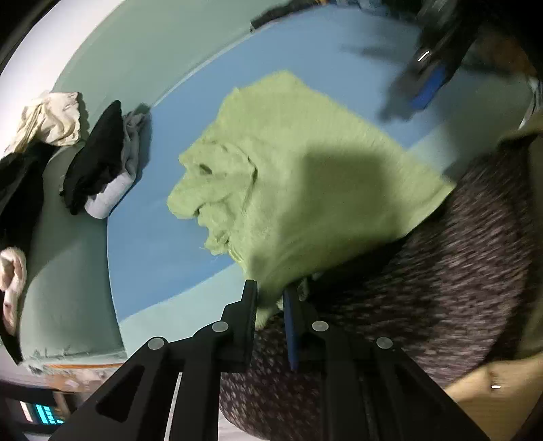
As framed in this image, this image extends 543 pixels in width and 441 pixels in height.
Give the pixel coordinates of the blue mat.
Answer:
(153, 244)

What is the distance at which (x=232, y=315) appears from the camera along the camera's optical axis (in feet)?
0.284

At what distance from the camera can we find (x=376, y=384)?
0.051 metres

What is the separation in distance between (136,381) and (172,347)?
2.3cm

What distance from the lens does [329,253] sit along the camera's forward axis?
5.55 inches

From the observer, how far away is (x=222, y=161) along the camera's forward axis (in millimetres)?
231

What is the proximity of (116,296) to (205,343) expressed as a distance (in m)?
0.406

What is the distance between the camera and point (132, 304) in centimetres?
31.2

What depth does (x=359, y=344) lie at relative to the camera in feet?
0.222

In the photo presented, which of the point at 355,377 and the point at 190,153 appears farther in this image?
the point at 190,153

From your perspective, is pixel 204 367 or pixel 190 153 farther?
pixel 190 153

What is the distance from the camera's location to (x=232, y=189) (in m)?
0.217

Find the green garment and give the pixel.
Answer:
[305, 176]

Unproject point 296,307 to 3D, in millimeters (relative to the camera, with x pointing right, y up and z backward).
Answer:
(12, -36, -89)

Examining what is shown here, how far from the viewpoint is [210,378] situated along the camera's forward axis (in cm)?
5.1

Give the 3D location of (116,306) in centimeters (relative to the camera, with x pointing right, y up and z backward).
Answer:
(-31.5, -16.0, -32.0)

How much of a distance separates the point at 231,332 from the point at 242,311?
0.015m

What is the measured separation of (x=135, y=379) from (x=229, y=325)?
4.6 cm

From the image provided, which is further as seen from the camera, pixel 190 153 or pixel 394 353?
pixel 190 153
